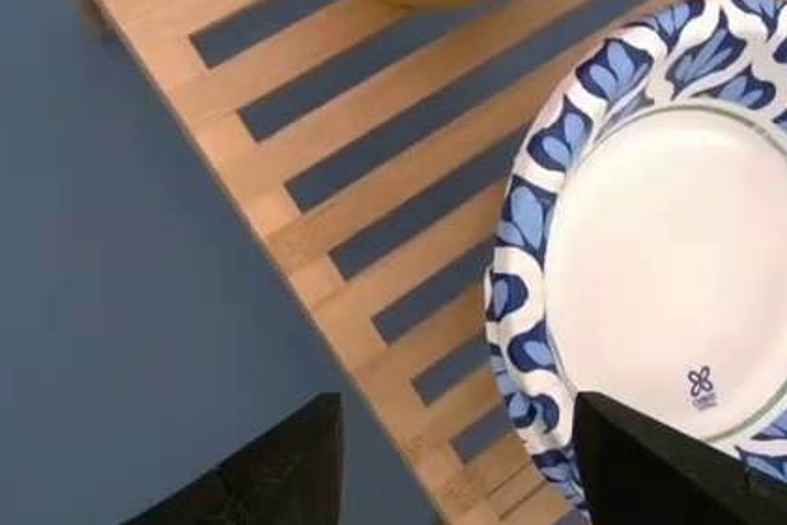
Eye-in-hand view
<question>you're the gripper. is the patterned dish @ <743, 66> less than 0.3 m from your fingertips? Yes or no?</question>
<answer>Yes</answer>
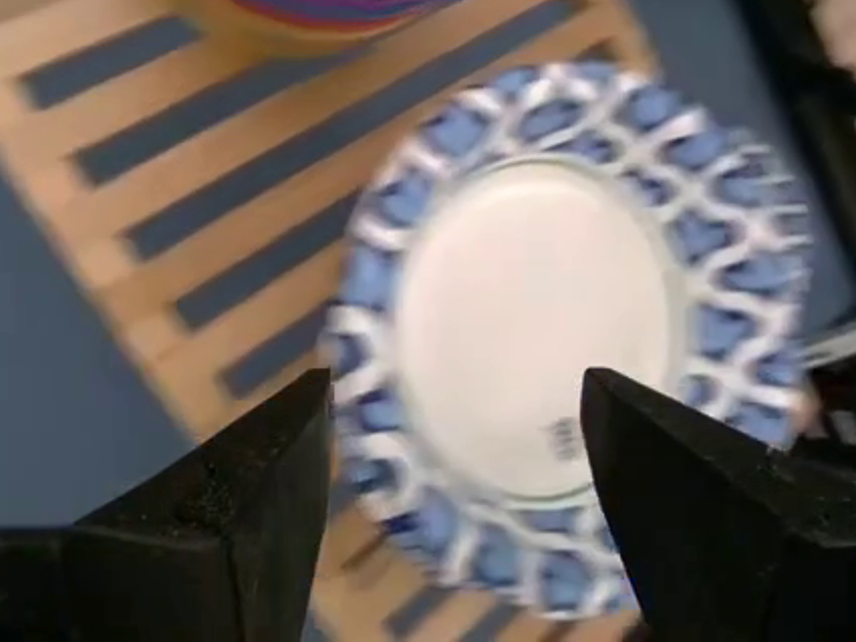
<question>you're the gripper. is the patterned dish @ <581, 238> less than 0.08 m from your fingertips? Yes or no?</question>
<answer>No</answer>
